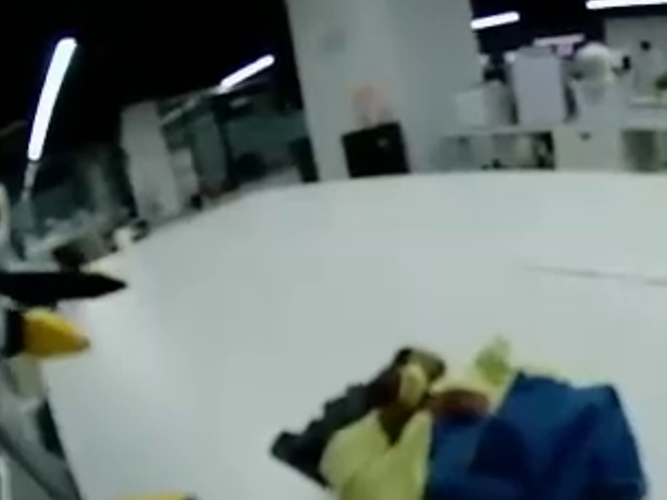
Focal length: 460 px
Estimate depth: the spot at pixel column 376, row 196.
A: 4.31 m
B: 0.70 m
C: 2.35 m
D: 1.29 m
D
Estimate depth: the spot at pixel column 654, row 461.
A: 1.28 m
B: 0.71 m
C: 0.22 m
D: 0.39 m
C
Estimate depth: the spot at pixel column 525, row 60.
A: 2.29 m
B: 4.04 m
A
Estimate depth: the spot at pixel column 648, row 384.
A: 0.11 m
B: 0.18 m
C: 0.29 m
C
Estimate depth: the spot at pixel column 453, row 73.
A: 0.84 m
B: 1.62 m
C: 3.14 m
C
